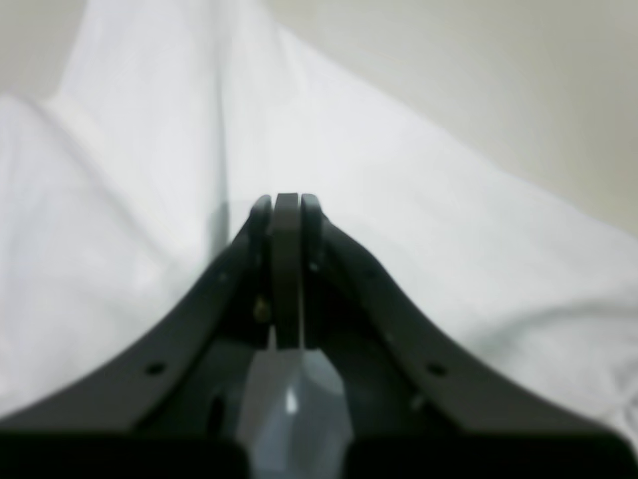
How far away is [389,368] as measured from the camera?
0.06 m

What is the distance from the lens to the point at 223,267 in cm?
8.7

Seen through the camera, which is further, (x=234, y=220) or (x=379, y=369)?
(x=234, y=220)

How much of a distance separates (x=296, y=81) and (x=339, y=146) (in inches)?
1.23

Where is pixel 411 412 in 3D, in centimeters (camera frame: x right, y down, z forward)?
(1.4, 2.7, 5.7)

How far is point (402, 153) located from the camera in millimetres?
139

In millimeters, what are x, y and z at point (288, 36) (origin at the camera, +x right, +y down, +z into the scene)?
(-12, -80, 144)

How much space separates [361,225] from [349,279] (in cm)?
5.9

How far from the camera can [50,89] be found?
0.482ft

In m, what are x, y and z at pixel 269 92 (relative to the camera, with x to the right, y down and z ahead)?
(-0.020, -0.058, 0.144)

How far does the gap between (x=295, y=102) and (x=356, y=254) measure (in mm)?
80

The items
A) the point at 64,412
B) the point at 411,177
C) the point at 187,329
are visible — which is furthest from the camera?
the point at 411,177

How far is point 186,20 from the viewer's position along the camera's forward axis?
0.15 m

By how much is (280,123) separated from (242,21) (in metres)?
0.04

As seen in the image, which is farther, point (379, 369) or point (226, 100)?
point (226, 100)

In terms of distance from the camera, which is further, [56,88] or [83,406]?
[56,88]

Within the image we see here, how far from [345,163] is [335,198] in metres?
0.01

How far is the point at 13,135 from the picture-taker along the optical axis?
0.481 ft

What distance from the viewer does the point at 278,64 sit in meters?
0.14

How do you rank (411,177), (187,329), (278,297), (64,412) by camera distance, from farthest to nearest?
(411,177) > (278,297) > (187,329) > (64,412)

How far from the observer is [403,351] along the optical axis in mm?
62

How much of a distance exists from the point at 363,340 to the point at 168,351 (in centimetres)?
3.7

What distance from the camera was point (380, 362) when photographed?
6.7 cm
